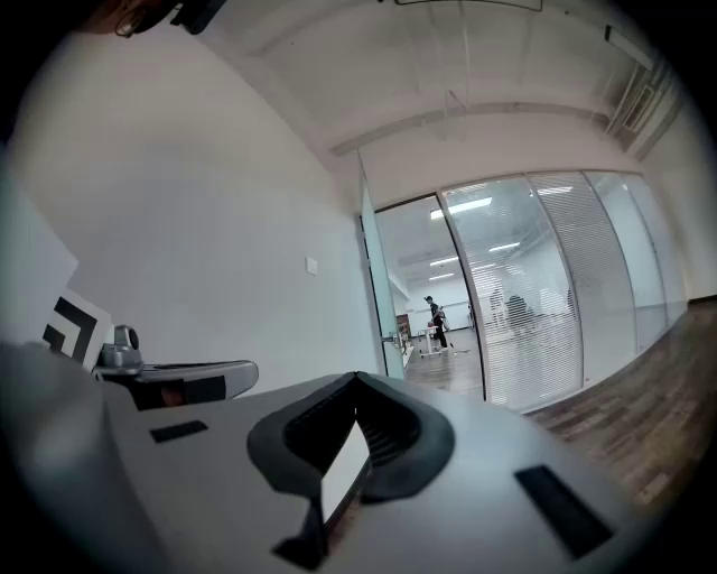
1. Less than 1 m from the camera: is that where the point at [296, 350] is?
Yes.
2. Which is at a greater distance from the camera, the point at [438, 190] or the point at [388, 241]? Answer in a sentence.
Of the two, the point at [438, 190] and the point at [388, 241], the farther is the point at [388, 241].
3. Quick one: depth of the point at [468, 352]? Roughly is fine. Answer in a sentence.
Along the camera's viewing axis, the point at [468, 352] is 3.5 m out.
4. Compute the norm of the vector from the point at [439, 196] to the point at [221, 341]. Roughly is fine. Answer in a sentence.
distance from the point at [439, 196] to the point at [221, 341] is roughly 2.0 m
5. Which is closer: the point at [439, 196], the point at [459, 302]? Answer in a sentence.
In the depth comparison of the point at [439, 196] and the point at [459, 302], the closer one is the point at [439, 196].
